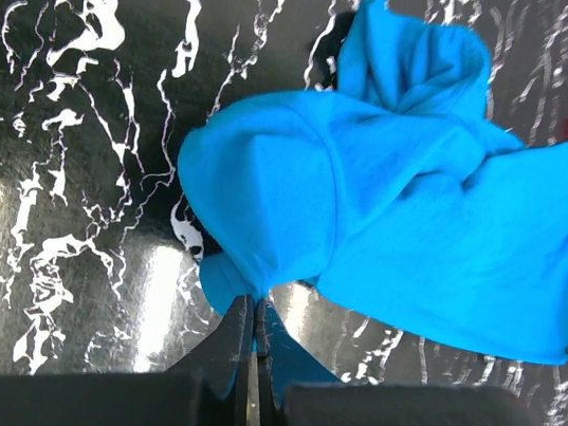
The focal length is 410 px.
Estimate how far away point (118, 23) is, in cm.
25.1
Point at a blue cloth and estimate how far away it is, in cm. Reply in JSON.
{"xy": [377, 191], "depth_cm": 25.7}
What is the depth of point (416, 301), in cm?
36.7
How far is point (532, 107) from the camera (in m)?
0.413
